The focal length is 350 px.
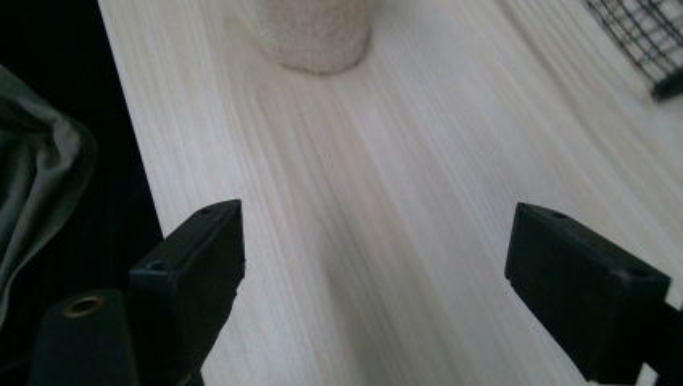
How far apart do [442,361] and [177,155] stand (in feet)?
0.526

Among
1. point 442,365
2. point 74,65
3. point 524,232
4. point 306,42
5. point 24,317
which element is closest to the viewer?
point 524,232

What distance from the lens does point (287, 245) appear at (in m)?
0.165

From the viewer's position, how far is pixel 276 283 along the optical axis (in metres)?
0.161

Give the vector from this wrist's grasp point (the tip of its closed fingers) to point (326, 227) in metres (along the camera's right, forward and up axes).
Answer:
(-0.016, 0.053, -0.010)

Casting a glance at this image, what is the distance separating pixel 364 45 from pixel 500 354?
0.525 feet

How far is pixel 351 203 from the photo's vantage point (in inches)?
6.58

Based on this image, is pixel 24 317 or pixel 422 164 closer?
pixel 422 164

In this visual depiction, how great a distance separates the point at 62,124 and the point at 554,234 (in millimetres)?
355

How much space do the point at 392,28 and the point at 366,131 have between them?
6.2cm

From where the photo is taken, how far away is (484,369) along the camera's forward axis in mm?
145

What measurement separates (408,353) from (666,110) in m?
0.166

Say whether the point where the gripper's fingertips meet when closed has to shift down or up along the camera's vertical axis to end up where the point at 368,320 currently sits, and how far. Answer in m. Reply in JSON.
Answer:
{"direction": "down", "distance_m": 0.050}

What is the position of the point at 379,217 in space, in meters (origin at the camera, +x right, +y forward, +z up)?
(0.018, 0.164, -0.012)

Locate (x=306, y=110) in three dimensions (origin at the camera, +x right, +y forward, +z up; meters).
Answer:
(-0.018, 0.181, 0.043)

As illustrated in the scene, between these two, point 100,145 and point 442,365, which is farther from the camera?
point 100,145

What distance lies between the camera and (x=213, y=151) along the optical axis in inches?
7.10

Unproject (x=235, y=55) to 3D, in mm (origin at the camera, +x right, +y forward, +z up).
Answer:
(-58, 194, 76)

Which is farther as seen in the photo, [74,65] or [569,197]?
[74,65]

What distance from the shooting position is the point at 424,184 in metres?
0.166

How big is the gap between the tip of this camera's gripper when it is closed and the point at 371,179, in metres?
0.059

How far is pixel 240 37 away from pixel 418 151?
0.390 feet

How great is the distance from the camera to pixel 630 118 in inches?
6.53

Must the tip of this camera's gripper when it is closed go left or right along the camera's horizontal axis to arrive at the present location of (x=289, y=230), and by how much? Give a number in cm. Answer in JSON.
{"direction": "left", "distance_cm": 3.3}

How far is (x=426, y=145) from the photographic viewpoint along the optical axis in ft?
0.561

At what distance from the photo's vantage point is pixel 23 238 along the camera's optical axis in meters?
0.249

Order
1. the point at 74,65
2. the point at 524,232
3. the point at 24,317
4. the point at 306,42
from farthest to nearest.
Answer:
1. the point at 74,65
2. the point at 24,317
3. the point at 306,42
4. the point at 524,232
